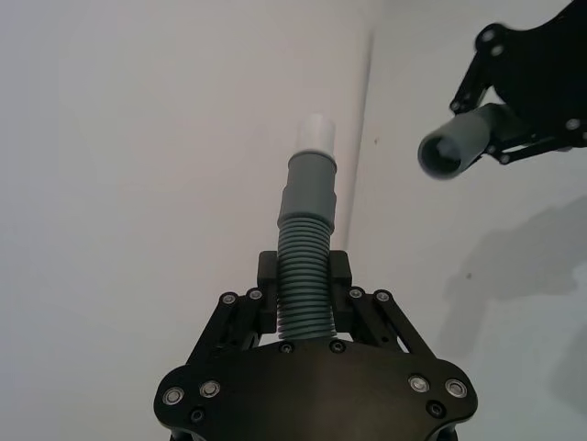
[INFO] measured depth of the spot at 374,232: 0.395 m
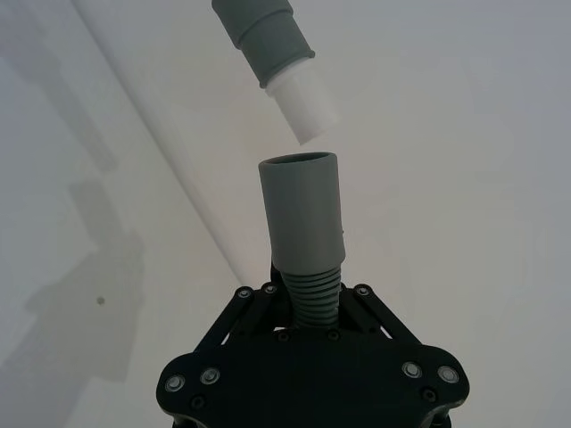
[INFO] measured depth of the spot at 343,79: 0.335 m
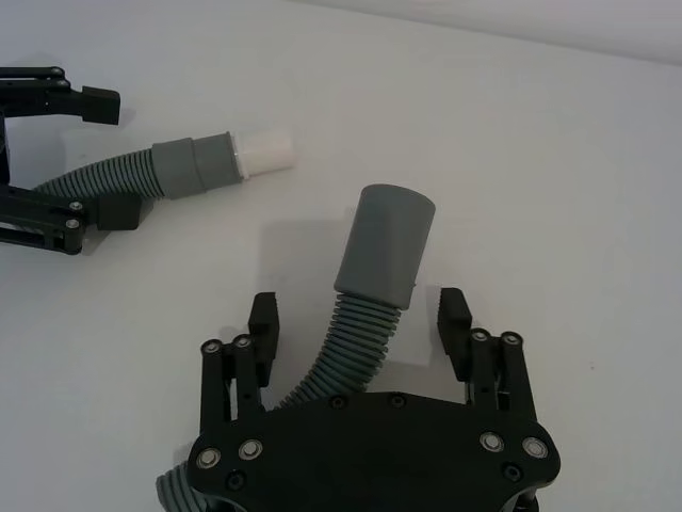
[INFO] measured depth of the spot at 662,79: 0.235 m
